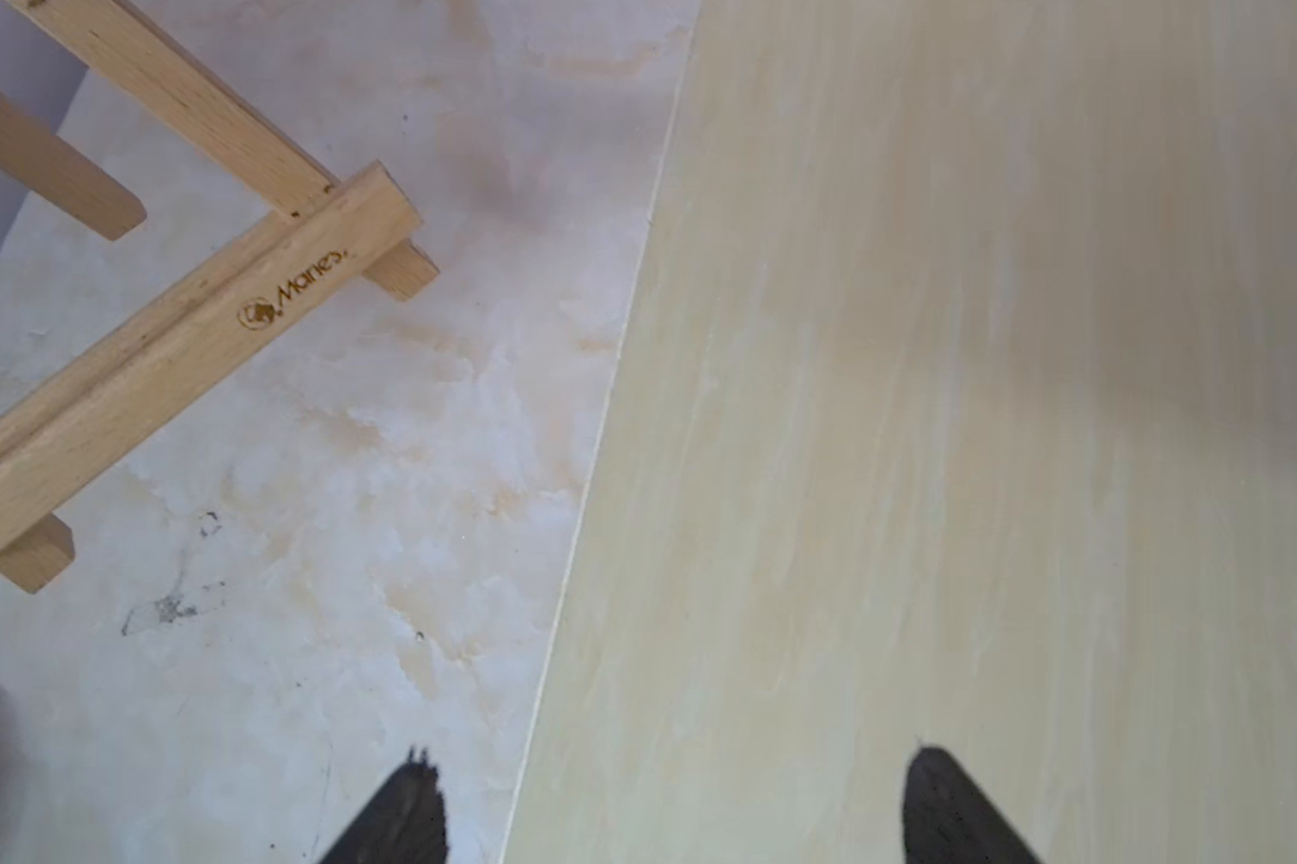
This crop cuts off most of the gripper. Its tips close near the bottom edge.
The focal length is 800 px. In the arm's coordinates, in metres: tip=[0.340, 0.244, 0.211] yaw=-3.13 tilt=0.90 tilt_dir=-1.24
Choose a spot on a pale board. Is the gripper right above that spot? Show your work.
Pale board: at (1106, 466)
Going straight down, the gripper lands at: (898, 735)
Error right in the image ≈ 0.074 m
Error up in the image ≈ 0.076 m
Image right, in the arm's axes = (cos(yaw), sin(yaw)) = (cos(-3.13), sin(-3.13)) = (-1.000, -0.012)
Image up, in the arm's axes = (-sin(yaw), cos(yaw)) = (0.012, -1.000)
Move = error right · image right + error up · image up = 0.074 · (-1.000, -0.012) + 0.076 · (0.012, -1.000) = (-0.073, -0.077) m
Target = tip + move = (0.340, 0.244) + (-0.073, -0.077) = (0.267, 0.167) m
Length of the move = √((-0.073)² + (-0.077)²) = 0.106 m
Lined up (within 0.02 m)? 0.106 ≥ 0.02, so no
